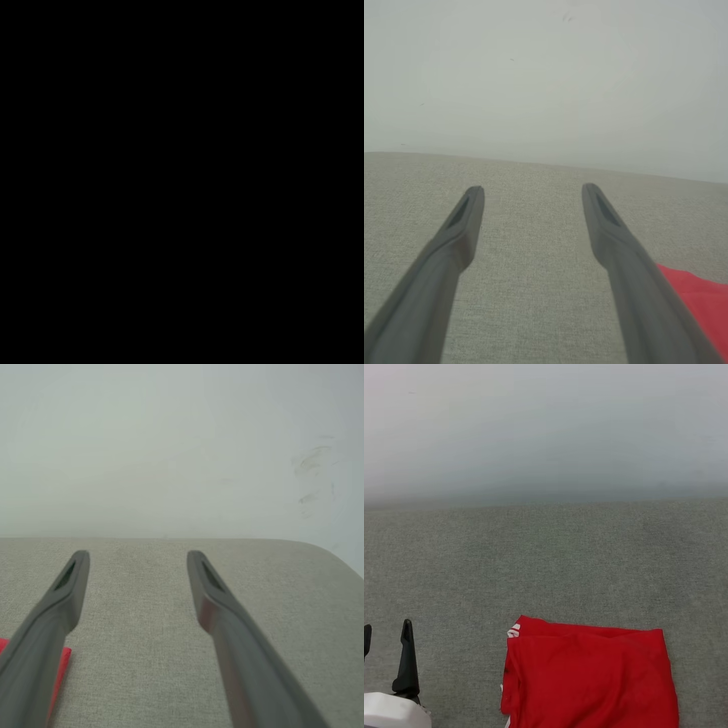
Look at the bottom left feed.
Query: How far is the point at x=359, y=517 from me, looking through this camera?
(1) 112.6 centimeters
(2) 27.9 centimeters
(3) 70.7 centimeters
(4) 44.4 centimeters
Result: 3
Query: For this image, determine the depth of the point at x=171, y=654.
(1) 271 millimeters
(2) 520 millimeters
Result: 1
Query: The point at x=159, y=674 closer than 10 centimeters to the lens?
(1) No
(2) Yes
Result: 1
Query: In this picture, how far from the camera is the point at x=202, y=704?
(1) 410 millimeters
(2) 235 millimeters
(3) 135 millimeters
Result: 2
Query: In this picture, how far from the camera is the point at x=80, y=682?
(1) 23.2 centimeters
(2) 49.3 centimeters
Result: 1
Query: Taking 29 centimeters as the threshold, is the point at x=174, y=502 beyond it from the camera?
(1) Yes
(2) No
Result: 1
